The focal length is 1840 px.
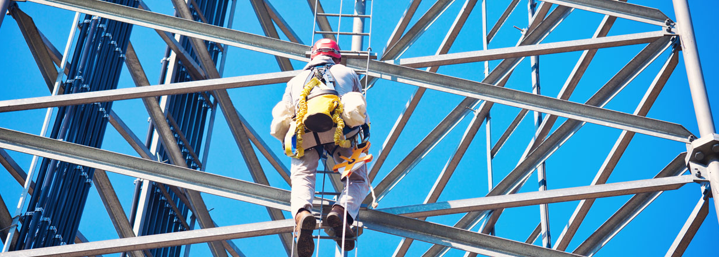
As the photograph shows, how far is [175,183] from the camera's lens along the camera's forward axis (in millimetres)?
18847

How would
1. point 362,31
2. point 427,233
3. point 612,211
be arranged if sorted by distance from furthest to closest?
point 612,211
point 362,31
point 427,233

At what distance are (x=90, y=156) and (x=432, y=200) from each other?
8517mm

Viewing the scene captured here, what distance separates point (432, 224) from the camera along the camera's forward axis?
18.6 meters

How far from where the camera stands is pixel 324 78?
62.0 feet

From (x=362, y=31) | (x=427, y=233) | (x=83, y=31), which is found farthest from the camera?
(x=362, y=31)

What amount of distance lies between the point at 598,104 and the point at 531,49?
2485 mm

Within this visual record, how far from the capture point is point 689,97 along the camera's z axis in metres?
75.5

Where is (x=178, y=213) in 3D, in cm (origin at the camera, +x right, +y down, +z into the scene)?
(-294, 138, 2984)

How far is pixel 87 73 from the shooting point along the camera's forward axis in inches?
963

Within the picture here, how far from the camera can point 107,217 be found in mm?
69996

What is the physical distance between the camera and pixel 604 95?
23.7 meters

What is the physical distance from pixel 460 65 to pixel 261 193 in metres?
51.6

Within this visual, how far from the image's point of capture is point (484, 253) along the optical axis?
1819cm

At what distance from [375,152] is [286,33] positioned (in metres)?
23.1

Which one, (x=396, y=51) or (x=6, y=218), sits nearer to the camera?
(x=6, y=218)

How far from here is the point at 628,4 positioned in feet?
71.6

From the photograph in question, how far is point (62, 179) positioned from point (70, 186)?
375 mm

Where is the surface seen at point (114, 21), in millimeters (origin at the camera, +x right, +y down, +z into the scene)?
(-3543, -1548, 26593)

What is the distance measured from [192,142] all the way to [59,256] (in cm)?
1252

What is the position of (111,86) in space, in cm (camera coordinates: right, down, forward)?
(-350, -60, 2595)

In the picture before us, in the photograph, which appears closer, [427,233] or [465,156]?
[427,233]
